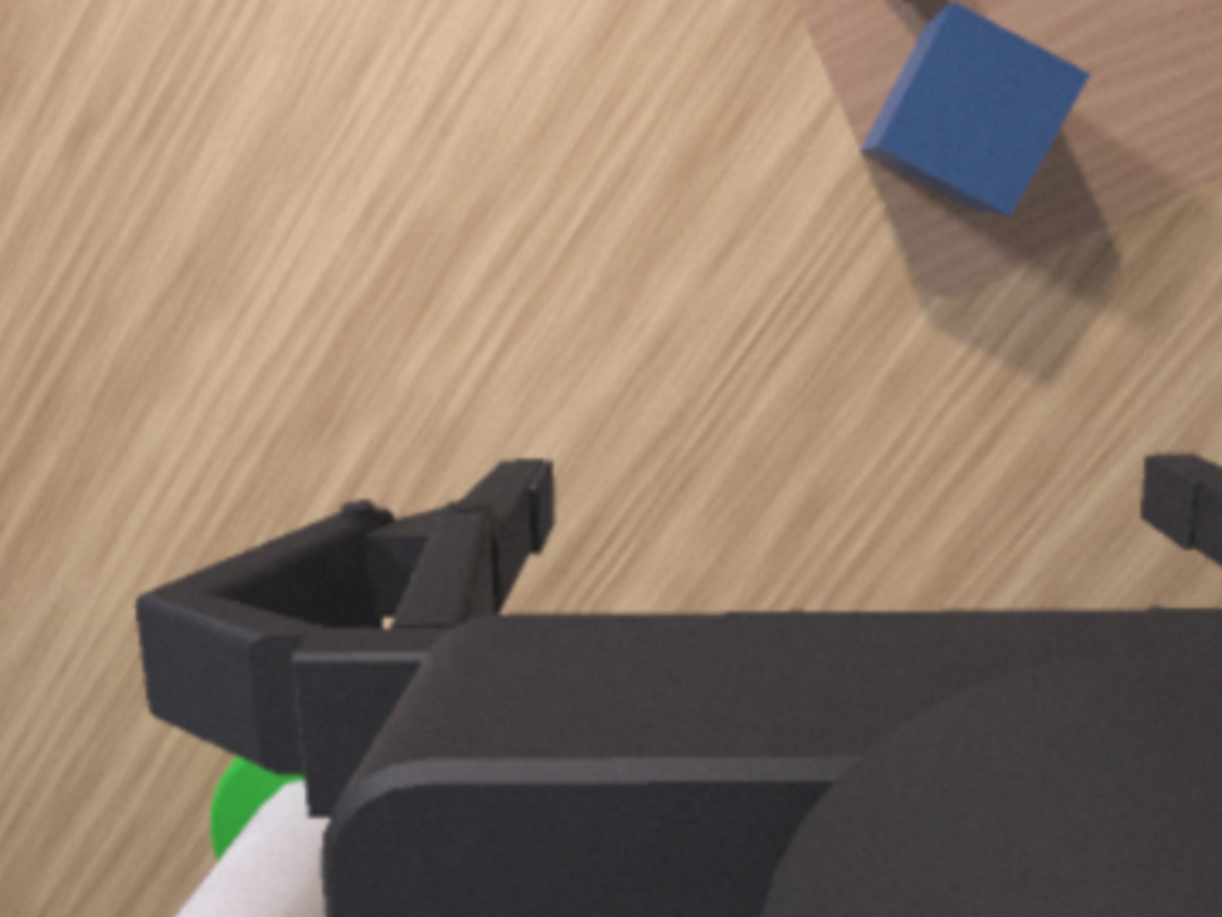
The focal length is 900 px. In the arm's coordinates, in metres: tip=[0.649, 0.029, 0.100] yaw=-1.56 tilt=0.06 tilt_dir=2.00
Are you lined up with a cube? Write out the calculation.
Cube: pixel (975, 110)
Going straight down, the gripper lands at: (805, 349)
Gap right in the image ≈ 0.042 m
Gap up in the image ≈ 0.072 m
Image right, in the arm's axes = (cos(yaw), sin(yaw)) = (cos(-1.56), sin(-1.56)) = (0.011, -1.000)
Image up, in the arm's axes = (-sin(yaw), cos(yaw)) = (1.000, 0.011)
Move = gap right × image right + gap up × image up = 0.042 × (0.011, -1.000) + 0.072 × (1.000, 0.011) = (0.072, -0.041) m
Target = tip + move = (0.649, 0.029) + (0.072, -0.041) = (0.721, -0.012) m
Distance to move = √(0.072² + (-0.041)²) = 0.083 m
Lined up (within 0.02 m)? 0.083 ≥ 0.02, so no
